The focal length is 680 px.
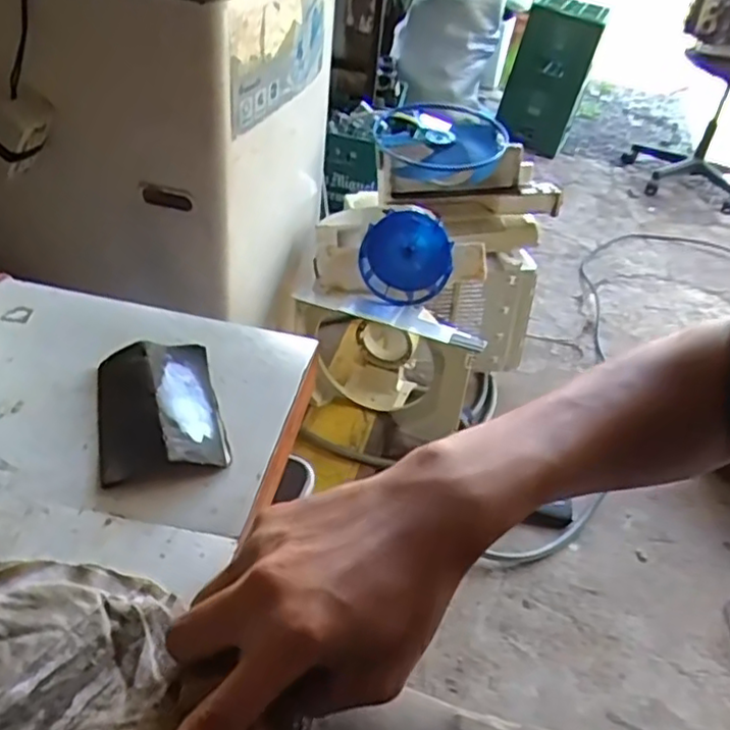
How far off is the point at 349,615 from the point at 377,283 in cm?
104.4

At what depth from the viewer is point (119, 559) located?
0.37 m

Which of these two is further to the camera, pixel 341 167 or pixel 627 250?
pixel 627 250

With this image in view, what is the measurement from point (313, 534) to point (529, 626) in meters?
0.98

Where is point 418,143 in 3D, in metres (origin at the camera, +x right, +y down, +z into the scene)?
(0.109, -0.452, 1.392)

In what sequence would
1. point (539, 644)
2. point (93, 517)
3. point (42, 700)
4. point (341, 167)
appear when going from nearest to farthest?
1. point (42, 700)
2. point (93, 517)
3. point (539, 644)
4. point (341, 167)

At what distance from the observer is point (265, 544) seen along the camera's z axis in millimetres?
316

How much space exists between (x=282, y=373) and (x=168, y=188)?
630 millimetres

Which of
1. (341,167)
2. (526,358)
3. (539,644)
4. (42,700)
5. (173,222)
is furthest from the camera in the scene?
(341,167)

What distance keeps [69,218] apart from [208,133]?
0.931 feet

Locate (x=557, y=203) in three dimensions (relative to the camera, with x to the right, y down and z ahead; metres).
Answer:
(0.411, -0.345, 1.460)

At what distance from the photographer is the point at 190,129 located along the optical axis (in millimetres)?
945

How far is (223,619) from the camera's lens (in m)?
0.30

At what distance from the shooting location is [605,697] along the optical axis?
3.576 ft

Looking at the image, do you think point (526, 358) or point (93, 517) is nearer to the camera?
point (93, 517)

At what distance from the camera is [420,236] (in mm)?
1274

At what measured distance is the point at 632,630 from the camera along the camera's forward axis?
1.19 meters

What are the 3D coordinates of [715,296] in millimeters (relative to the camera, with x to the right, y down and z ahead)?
(1062, -209, 2071)

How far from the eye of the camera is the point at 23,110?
939mm

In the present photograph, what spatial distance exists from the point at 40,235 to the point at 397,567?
989 mm

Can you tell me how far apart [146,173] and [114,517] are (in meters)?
0.74

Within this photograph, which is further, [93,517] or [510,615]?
[510,615]

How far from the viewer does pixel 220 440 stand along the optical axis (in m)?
0.43
